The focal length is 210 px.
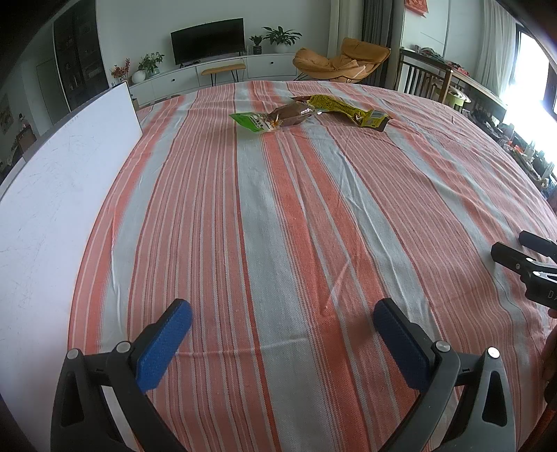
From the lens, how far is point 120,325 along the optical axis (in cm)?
10.3

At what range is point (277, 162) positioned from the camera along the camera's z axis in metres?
0.179

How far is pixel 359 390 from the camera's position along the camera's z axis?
0.263 ft

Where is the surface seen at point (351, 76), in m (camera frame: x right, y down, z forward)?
(0.556, -1.273, 1.257)

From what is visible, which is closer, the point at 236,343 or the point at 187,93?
the point at 236,343

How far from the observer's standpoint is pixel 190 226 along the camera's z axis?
0.147m

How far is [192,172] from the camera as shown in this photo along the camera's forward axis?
7.11 inches

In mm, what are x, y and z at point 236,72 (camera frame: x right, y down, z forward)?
(-501, -1906, 1879)

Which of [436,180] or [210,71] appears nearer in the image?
[436,180]

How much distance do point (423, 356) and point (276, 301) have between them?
7.8 centimetres

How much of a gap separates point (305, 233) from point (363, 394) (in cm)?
10.0

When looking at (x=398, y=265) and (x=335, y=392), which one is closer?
(x=335, y=392)

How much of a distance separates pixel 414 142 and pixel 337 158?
0.460 feet

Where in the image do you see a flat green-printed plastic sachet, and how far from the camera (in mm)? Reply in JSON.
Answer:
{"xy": [251, 121], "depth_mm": 203}

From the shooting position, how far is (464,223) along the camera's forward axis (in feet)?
0.460

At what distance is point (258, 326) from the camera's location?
105 millimetres

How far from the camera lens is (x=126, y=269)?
0.416 ft

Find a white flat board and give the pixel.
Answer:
(53,208)

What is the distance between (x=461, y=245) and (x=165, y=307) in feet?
0.713
